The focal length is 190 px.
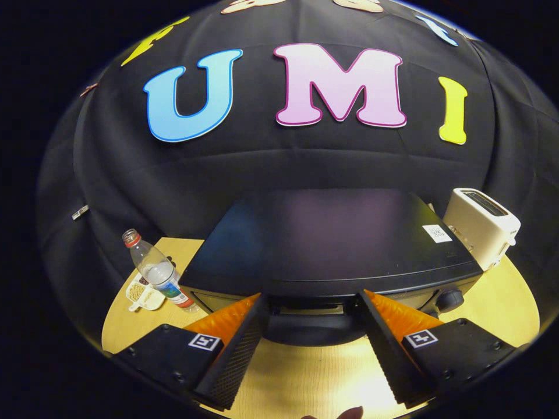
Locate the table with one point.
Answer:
(496, 302)

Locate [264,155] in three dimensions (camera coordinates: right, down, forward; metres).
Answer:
(-0.043, -0.160, 0.467)

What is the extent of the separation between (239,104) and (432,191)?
663 mm

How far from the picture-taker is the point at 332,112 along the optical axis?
15.34 inches

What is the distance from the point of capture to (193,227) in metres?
0.61

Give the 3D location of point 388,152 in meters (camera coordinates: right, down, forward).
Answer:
(0.291, -0.184, 0.429)

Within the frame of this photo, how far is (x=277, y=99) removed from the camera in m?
0.38

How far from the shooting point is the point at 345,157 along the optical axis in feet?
1.49

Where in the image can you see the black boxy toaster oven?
(327, 242)

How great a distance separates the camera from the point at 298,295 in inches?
5.33

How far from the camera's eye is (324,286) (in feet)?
0.46

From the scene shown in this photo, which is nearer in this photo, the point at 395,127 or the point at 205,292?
the point at 205,292

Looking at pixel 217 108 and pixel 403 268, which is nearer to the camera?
pixel 403 268

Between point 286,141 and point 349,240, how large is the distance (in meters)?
0.35

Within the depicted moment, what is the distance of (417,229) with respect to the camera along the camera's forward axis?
18.0 cm

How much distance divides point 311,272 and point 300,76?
18.70 inches

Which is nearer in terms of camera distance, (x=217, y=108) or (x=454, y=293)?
(x=454, y=293)

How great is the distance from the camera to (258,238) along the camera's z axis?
0.22 metres

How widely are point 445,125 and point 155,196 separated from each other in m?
1.00
